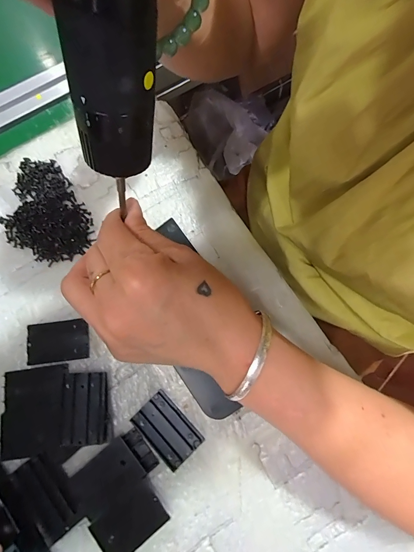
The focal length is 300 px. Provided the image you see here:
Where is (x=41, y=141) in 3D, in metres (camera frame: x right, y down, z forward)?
(-0.171, -0.139, 0.305)

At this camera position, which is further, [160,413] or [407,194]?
[160,413]

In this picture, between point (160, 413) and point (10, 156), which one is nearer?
point (160, 413)

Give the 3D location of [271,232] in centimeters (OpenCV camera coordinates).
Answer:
(7.5, -5.1, 34.8)

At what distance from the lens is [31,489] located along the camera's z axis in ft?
0.77

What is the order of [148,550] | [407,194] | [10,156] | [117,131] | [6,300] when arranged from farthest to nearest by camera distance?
[10,156] > [6,300] > [148,550] > [407,194] > [117,131]

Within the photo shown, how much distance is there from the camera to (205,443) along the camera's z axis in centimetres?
24.5

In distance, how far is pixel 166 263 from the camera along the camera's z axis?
0.15 m

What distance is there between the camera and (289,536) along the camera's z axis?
0.759ft

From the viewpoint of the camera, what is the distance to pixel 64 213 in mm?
287

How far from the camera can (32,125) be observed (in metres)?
0.32

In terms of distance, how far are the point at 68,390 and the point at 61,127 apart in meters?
0.26

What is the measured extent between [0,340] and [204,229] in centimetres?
21.1

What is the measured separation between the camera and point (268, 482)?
0.24m

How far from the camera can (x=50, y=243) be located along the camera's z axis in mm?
281

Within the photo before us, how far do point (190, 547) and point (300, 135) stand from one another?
315 millimetres

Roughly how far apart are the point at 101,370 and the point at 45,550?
0.13 metres

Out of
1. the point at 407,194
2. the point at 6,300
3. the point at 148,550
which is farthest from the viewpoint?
the point at 6,300

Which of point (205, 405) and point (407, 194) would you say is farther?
point (205, 405)

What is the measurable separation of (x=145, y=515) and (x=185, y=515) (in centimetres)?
3.2

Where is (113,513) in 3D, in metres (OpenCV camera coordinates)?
(-0.073, 0.186, 0.232)

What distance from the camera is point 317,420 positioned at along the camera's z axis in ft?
0.53

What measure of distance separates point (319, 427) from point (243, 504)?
0.13 m
